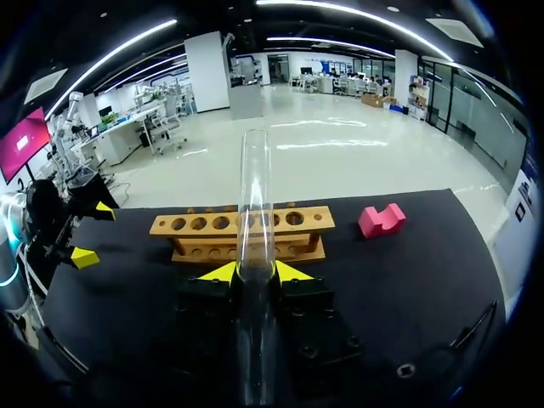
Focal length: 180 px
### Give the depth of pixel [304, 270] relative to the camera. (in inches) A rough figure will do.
Depth: 9 inches.

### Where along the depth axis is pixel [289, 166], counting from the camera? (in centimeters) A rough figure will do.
I'd estimate 200 centimeters.

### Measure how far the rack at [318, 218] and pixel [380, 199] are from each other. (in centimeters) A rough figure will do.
About 23 centimeters.

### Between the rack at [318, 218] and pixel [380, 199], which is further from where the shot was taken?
It would be pixel [380, 199].

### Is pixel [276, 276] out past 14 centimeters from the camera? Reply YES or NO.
NO.

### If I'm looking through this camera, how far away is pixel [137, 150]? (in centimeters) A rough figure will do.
Close to 309 centimeters.

